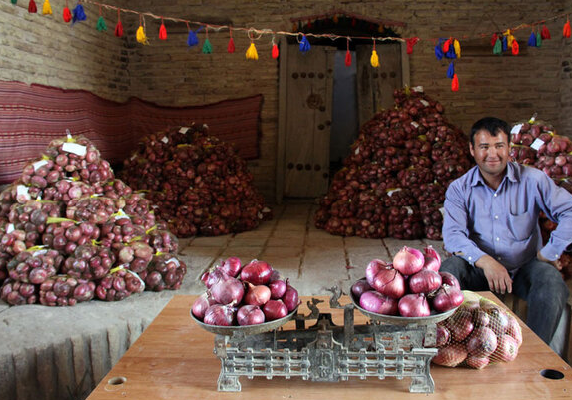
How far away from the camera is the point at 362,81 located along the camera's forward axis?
7.93 meters

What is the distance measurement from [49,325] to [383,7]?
6454mm

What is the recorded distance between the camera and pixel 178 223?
17.9ft

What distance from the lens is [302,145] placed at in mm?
7986

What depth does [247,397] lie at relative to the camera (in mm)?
1559

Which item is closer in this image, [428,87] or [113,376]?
[113,376]

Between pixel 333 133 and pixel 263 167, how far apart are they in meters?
2.85

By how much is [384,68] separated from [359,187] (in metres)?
2.91

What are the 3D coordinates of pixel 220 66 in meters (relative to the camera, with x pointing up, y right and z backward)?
(2.05, -1.01, -7.89)

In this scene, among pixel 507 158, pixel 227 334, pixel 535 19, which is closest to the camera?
pixel 227 334

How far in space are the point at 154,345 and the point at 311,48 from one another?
21.9 feet

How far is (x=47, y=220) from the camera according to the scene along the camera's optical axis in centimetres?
350

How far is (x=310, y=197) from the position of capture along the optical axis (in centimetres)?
806

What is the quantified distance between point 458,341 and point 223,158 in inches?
186

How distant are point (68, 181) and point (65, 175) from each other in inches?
6.4

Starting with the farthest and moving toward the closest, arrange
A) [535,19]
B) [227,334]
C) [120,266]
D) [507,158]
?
[535,19], [120,266], [507,158], [227,334]

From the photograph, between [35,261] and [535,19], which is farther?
[535,19]

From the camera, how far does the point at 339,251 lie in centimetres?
475

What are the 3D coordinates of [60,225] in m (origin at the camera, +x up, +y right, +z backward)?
(-0.17, -1.52, -3.48)

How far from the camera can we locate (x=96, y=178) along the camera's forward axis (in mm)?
3854

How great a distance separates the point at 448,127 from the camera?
5.51m

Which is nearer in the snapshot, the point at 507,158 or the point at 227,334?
the point at 227,334

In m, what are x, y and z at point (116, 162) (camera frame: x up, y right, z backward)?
(0.53, -2.37, -7.23)
